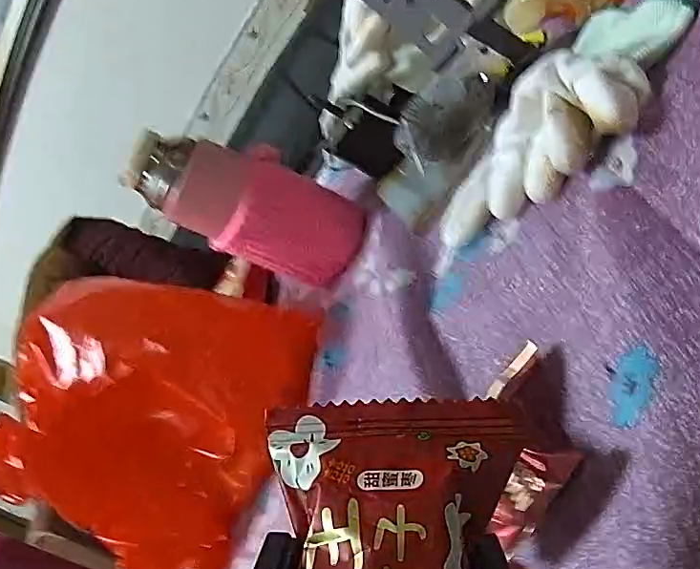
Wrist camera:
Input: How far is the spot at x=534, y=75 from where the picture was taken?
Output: Its depth is about 23.2 centimeters.
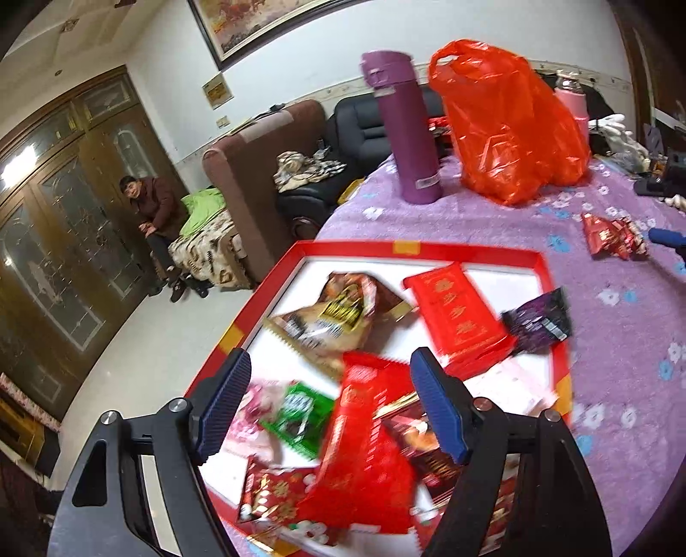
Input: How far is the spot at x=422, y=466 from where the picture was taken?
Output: Its depth is about 10.2 centimeters.
